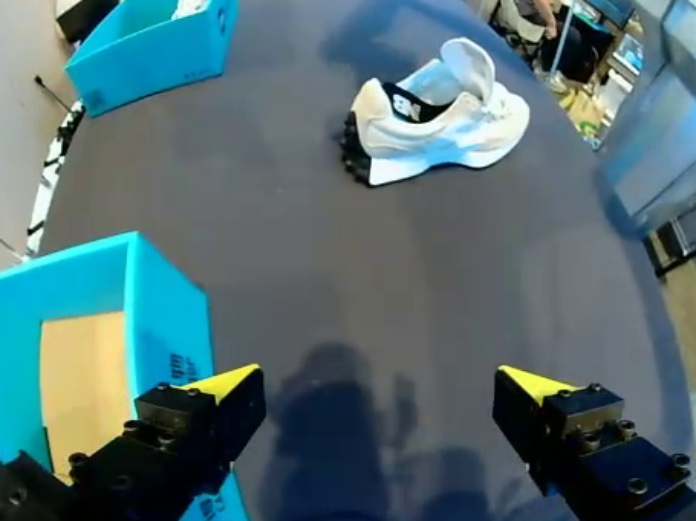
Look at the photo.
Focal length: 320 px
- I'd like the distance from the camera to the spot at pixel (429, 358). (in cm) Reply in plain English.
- In camera coordinates, the spot at pixel (429, 358) has a depth of 30.9 cm.
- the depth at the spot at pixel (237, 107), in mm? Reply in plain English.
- The spot at pixel (237, 107) has a depth from the camera of 448 mm.
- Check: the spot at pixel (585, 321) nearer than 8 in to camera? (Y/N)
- N
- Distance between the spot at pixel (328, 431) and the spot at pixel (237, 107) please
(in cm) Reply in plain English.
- Going straight from the spot at pixel (328, 431) to the spot at pixel (237, 107) covers 46.1 cm.
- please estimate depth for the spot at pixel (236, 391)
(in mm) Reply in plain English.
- The distance from the camera to the spot at pixel (236, 391) is 85 mm.
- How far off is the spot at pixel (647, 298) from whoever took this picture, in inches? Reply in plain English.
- The distance from the camera to the spot at pixel (647, 298) is 13.1 in.
